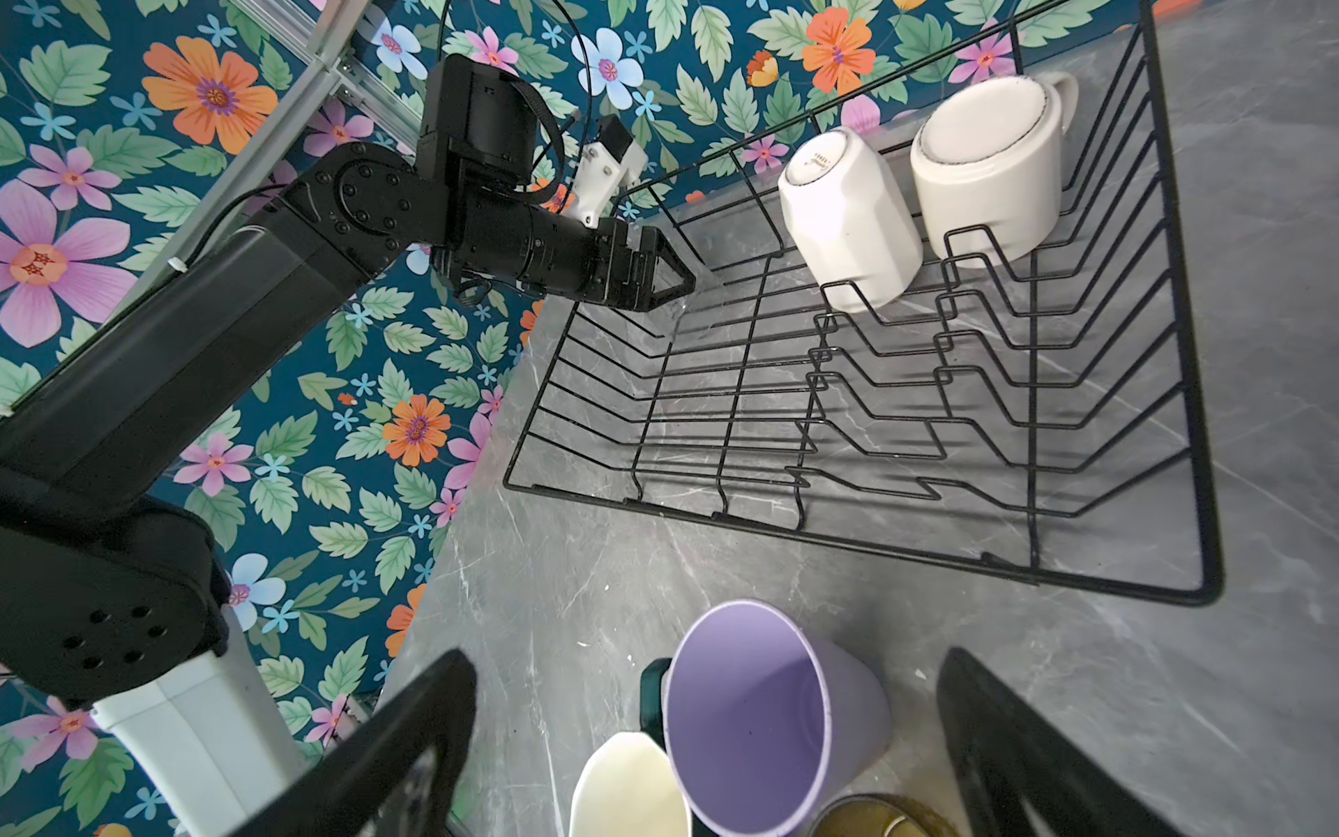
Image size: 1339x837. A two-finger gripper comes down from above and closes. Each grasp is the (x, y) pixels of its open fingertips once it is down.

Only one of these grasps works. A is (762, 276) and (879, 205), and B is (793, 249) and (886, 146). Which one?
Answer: B

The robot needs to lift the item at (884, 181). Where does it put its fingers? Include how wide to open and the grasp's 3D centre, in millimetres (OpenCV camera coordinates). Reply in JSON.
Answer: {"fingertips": [[780, 236], [898, 158]], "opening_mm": 86, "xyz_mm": [101, -135, 327]}

